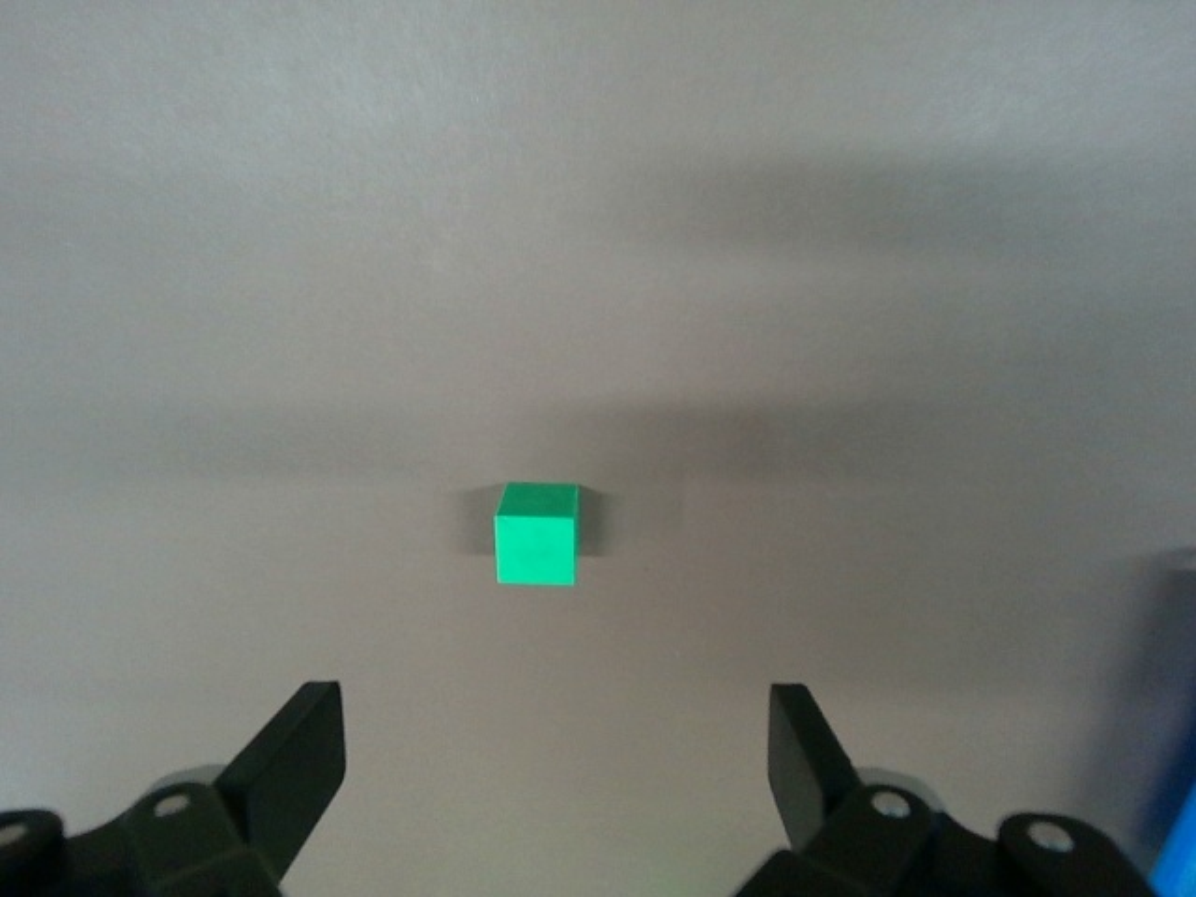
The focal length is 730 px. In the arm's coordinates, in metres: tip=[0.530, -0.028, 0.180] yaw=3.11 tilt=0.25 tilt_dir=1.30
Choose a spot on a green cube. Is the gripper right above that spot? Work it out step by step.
Green cube: pixel (537, 514)
Going straight down, the gripper lands at: (602, 472)
Gap right in the picture ≈ -0.027 m
Gap up in the picture ≈ -0.011 m
Picture right, in the arm's axes = (cos(yaw), sin(yaw)) = (cos(3.11), sin(3.11)) = (-1.000, 0.032)
Picture up, in the arm's axes = (-sin(yaw), cos(yaw)) = (-0.032, -1.000)
Move = gap right * picture right + gap up * picture up = -0.027 * (-1.000, 0.032) + (-0.011) * (-0.032, -1.000) = (0.027, 0.010) m
New position = tip + move = (0.530, -0.028) + (0.027, 0.010) = (0.557, -0.018) m
Distance to move = sqrt(0.027^2 + 0.010^2) = 0.029 m
Lined up (within 0.02 m)? 0.029 >= 0.02, so no
